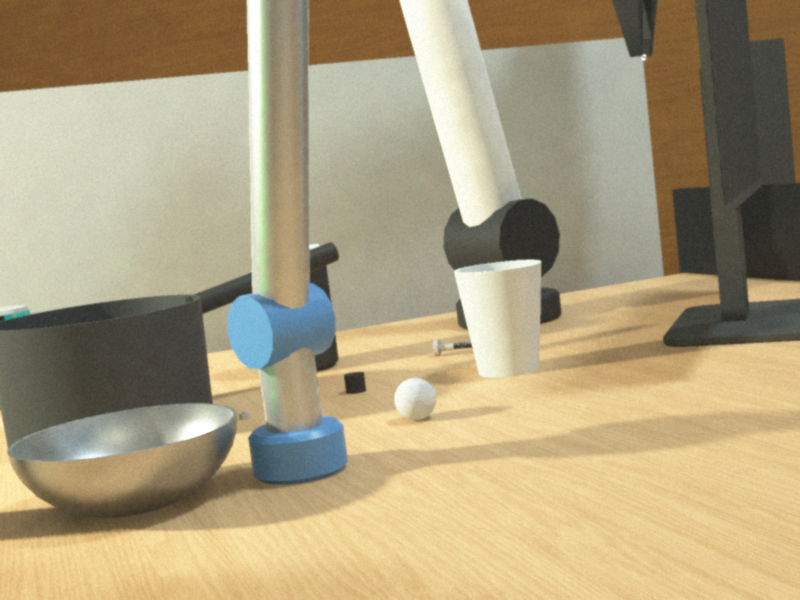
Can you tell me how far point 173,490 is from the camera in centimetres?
76.1

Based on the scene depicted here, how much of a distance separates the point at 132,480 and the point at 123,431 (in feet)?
0.490

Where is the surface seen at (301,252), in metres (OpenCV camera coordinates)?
(-0.070, -0.034, 0.800)

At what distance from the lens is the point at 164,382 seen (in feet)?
3.325

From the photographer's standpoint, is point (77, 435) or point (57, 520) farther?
point (77, 435)

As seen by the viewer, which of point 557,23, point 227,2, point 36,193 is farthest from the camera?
point 227,2

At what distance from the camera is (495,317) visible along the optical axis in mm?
1093

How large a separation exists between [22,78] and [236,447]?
13.626 ft

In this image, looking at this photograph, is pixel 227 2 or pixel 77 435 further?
pixel 227 2

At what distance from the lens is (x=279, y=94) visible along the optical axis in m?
0.765

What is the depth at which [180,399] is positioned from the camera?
102.8 cm

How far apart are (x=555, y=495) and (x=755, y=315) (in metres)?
0.606

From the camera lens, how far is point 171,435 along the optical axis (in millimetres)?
877

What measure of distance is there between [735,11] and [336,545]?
84.4 cm

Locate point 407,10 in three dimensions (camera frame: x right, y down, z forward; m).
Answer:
(0.009, -0.353, 1.377)

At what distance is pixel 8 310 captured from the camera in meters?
1.278

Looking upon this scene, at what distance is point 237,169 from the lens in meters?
1.612
